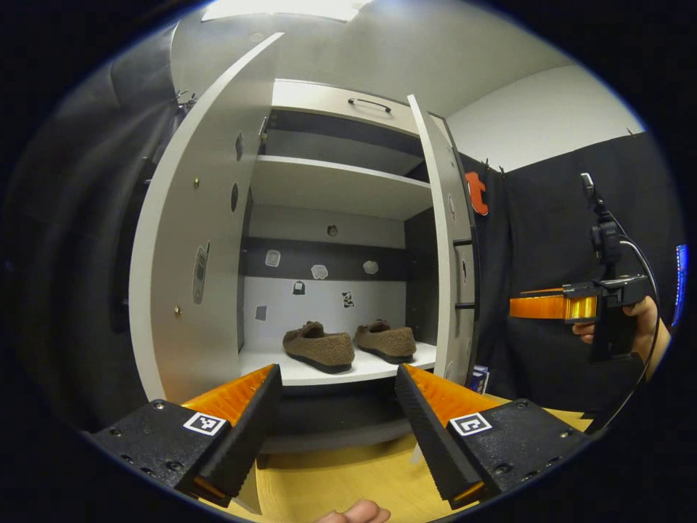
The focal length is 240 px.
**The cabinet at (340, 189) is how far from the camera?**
About 21.2 inches

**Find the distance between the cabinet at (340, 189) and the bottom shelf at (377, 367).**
About 17.9 inches

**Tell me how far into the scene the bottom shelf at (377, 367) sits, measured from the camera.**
About 15.8 inches

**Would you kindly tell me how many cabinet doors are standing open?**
Two cabinet doors are standing open.

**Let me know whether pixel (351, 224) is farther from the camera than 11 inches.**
Yes

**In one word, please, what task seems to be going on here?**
Tidying

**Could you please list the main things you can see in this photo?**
There is an open white cabinet holding a pair of brown shoes, with black and orange grippers, dark curtains and part of a person's hand also in view.

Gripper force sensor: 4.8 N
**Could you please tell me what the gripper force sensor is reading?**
It reads 4.8 N.

